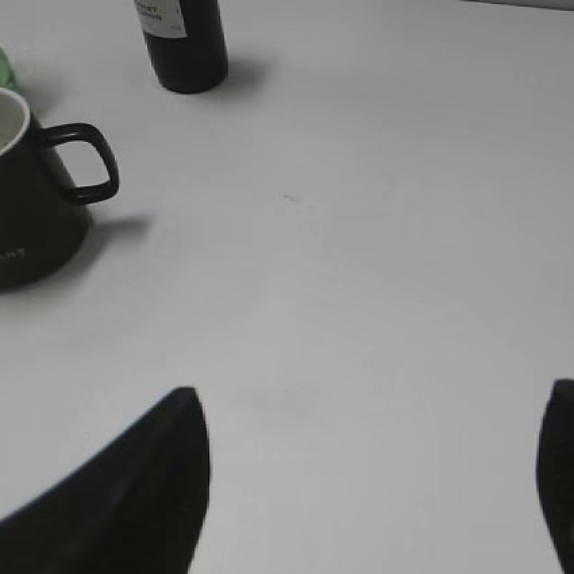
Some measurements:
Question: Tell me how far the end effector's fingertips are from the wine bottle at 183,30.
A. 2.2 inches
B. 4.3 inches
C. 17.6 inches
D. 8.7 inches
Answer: C.

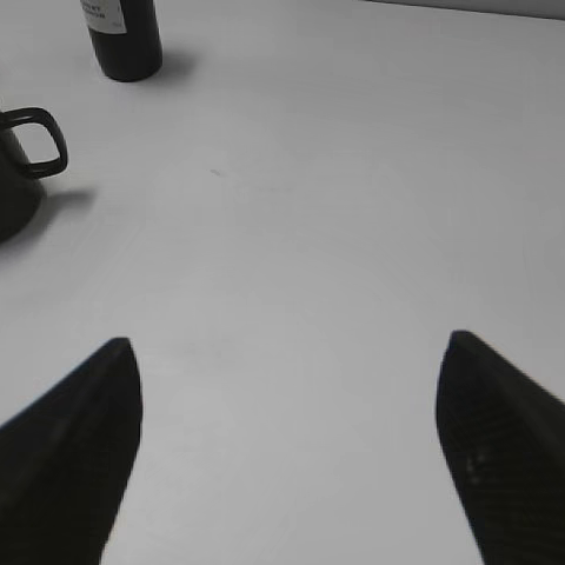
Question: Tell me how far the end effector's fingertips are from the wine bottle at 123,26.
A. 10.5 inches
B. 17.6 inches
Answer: B.

